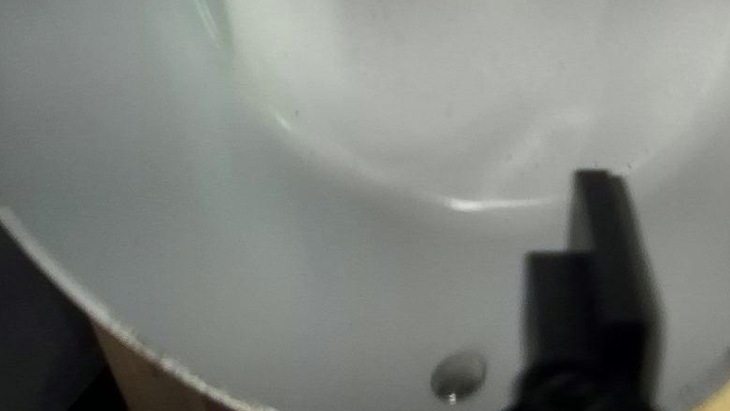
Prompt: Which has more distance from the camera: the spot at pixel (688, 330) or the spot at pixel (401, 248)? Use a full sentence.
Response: Seen from the camera, of the spot at pixel (401, 248) and the spot at pixel (688, 330) the further one is the spot at pixel (401, 248).

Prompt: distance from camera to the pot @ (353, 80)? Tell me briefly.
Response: The pot @ (353, 80) has a depth from the camera of 278mm.

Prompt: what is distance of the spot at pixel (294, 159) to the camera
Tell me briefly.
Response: The scene depth at the spot at pixel (294, 159) is 294mm.

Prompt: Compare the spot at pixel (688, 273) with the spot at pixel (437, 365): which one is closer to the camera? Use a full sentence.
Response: Of the spot at pixel (688, 273) and the spot at pixel (437, 365), the shallower in depth is the spot at pixel (688, 273).

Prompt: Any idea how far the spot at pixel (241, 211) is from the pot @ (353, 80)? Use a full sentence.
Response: The straight-line distance between the spot at pixel (241, 211) and the pot @ (353, 80) is 48mm.

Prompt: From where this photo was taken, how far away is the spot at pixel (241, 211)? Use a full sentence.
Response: The range from the camera to the spot at pixel (241, 211) is 284mm.

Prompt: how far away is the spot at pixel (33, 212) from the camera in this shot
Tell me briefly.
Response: The scene depth at the spot at pixel (33, 212) is 247mm.

